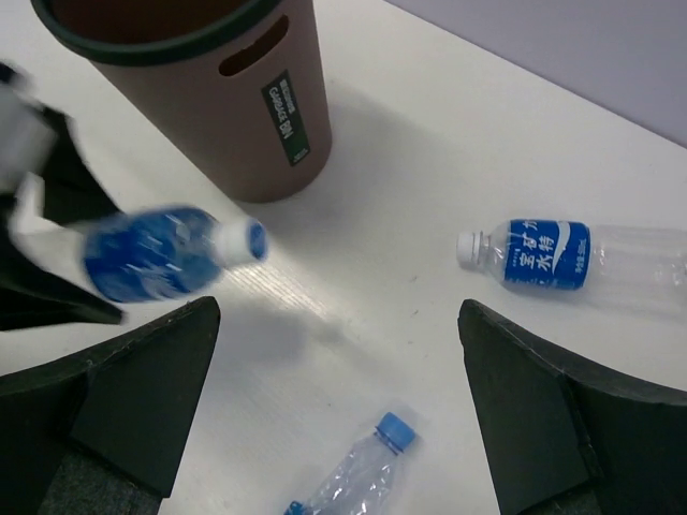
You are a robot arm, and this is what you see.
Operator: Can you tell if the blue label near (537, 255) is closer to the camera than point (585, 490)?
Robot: No
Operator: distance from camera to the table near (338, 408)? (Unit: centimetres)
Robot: 40.5 centimetres
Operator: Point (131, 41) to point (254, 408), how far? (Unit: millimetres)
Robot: 355 millimetres
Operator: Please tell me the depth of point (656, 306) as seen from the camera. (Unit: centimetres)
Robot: 40.4 centimetres
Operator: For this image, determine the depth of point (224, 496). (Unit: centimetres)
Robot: 39.0 centimetres
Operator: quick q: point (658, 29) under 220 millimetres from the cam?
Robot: No
